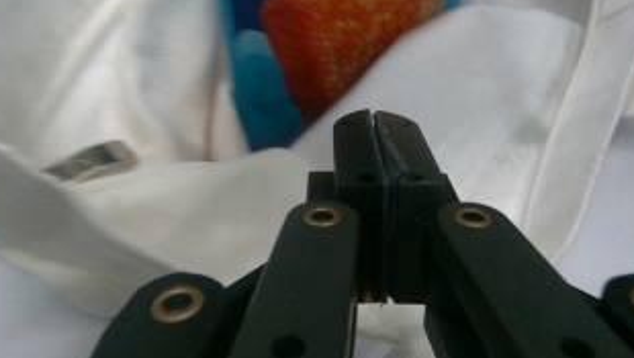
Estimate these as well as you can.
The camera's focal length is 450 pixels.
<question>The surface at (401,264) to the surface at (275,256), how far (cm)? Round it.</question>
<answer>about 3 cm</answer>
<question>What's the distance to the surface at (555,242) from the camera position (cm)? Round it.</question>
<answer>about 17 cm</answer>
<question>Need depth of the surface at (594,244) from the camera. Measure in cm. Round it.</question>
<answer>about 20 cm</answer>
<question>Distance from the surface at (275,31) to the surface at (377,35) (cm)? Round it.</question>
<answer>about 4 cm</answer>
